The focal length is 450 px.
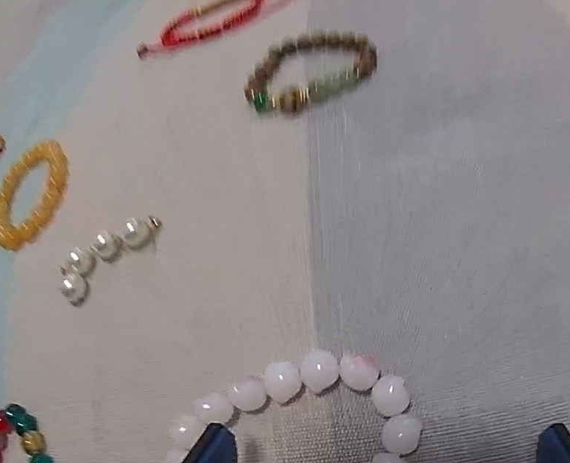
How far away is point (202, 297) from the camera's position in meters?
0.159

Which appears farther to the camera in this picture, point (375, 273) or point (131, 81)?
point (131, 81)

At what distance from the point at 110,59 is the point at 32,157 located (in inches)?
3.63

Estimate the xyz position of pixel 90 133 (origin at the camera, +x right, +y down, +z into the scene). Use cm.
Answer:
(-11.2, -5.8, 23.8)

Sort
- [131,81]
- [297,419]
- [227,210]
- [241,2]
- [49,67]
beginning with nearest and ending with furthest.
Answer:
1. [297,419]
2. [227,210]
3. [131,81]
4. [241,2]
5. [49,67]

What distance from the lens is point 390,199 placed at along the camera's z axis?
0.162 m

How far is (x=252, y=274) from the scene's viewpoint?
0.158 m

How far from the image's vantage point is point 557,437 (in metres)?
0.083

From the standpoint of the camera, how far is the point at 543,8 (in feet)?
0.724

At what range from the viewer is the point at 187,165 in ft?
0.647

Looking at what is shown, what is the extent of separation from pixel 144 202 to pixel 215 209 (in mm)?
37

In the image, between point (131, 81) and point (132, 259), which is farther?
point (131, 81)

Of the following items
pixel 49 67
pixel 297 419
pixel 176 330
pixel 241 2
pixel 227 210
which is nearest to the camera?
pixel 297 419

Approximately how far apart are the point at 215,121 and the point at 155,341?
10.5 centimetres

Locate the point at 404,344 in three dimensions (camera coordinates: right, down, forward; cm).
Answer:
(3.6, 3.4, 13.2)

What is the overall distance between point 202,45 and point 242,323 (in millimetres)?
184

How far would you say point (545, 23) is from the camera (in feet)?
0.691

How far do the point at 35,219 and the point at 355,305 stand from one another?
16.6 centimetres

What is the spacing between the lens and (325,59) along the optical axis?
0.712 ft

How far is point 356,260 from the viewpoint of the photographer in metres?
0.151

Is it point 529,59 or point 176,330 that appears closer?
point 176,330

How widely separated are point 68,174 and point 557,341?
236mm

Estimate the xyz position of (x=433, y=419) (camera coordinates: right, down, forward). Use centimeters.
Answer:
(4.2, 5.4, 11.8)
